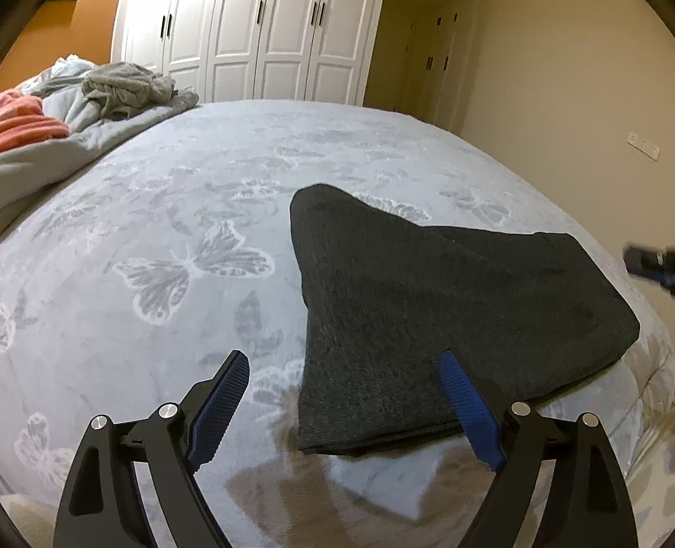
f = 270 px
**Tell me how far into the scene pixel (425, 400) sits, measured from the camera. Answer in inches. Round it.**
5 inches.

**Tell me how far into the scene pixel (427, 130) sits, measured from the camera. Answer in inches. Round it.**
41 inches.

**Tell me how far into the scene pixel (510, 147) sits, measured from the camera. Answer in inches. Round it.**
74 inches.

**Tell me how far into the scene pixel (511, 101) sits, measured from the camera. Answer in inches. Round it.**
68 inches.

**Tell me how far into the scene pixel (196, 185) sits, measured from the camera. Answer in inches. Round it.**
13 inches.

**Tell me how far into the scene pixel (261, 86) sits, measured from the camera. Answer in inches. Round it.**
70 inches.

